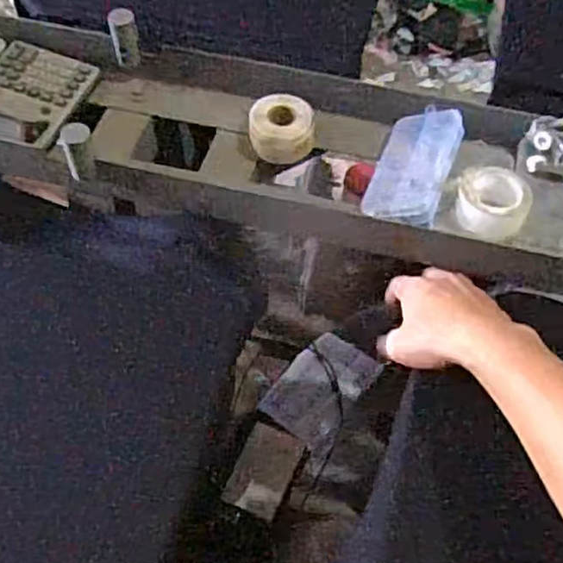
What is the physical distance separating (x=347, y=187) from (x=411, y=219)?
10.2 cm

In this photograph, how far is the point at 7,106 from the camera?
68.8 cm

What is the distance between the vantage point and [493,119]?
667 mm

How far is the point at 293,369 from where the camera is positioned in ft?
4.158

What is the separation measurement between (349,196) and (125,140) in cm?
23.6

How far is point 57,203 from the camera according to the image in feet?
2.266

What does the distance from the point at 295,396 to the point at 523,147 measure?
0.677 meters

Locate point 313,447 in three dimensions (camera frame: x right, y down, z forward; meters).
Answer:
(0.056, 0.291, 1.181)

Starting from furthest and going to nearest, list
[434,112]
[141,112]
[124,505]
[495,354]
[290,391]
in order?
1. [290,391]
2. [124,505]
3. [141,112]
4. [434,112]
5. [495,354]

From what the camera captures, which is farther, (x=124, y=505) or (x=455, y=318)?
(x=124, y=505)

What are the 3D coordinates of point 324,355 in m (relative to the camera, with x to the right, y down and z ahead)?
(0.080, 0.138, 1.265)

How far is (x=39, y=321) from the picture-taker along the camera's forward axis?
0.696 metres

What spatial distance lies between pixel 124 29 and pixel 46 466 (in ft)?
1.489

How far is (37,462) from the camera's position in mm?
708

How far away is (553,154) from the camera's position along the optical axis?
624 millimetres

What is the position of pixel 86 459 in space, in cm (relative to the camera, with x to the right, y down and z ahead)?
(-21.6, 19.9, 75.4)

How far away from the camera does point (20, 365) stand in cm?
67.9

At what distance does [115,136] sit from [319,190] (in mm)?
214

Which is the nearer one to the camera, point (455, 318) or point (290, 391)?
point (455, 318)

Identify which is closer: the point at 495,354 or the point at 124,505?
the point at 495,354

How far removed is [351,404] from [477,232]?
2.248 ft

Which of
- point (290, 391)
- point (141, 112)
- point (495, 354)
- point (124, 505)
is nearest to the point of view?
point (495, 354)

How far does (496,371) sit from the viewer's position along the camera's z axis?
1.443ft
